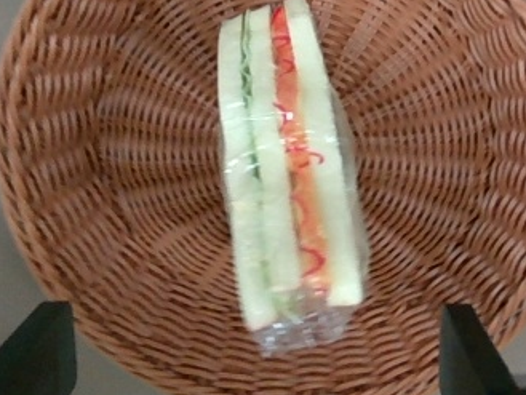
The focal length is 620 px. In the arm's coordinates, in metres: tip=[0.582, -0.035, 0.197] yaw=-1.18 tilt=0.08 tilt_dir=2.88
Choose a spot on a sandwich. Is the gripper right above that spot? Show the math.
Sandwich: pixel (290, 171)
Where the gripper would land: (287, 193)
Gap right in the image: about 0.001 m
Gap up in the image: about 0.007 m
Image right, in the arm's axes = (cos(yaw), sin(yaw)) = (cos(-1.18), sin(-1.18)) = (0.381, -0.925)
Image up, in the arm's axes = (-sin(yaw), cos(yaw)) = (0.925, 0.381)
Move = gap right * image right + gap up * image up = 0.001 * (0.381, -0.925) + 0.007 * (0.925, 0.381) = (0.007, 0.002) m
Goal = tip + move = (0.582, -0.035) + (0.007, 0.002) = (0.589, -0.033) m
Distance to move = sqrt(0.007^2 + 0.002^2) = 0.007 m
Lined up (within 0.02 m)? 0.007 < 0.02, so yes
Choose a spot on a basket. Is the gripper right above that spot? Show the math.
Basket: pixel (112, 42)
Where the gripper would land: (287, 193)
Gap right in the image: about -0.100 m
Gap up in the image: about 0.051 m
Image right, in the arm's axes = (cos(yaw), sin(yaw)) = (cos(-1.18), sin(-1.18)) = (0.381, -0.925)
Image up, in the arm's axes = (-sin(yaw), cos(yaw)) = (0.925, 0.381)
Move = gap right * image right + gap up * image up = -0.100 * (0.381, -0.925) + 0.051 * (0.925, 0.381) = (0.009, 0.112) m
Goal = tip + move = (0.582, -0.035) + (0.009, 0.112) = (0.591, 0.077) m
Distance to move = sqrt(0.009^2 + 0.112^2) = 0.112 m
Lined up (within 0.02 m)? 0.112 >= 0.02, so no
